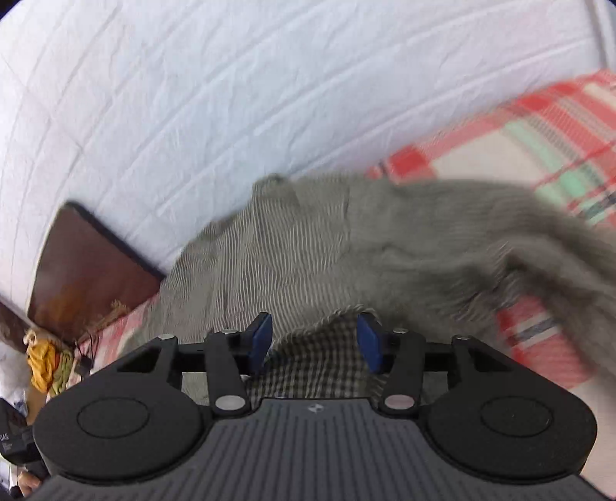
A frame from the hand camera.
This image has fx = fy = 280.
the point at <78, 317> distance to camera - 56.3 centimeters
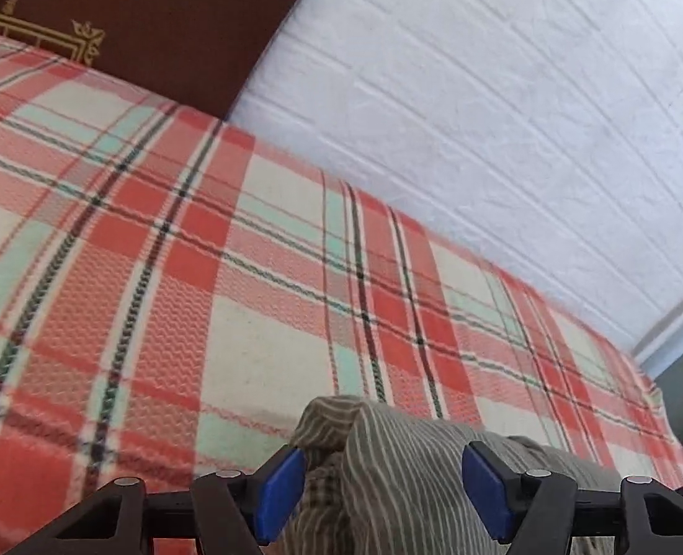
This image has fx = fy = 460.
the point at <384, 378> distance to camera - 29.4 centimeters
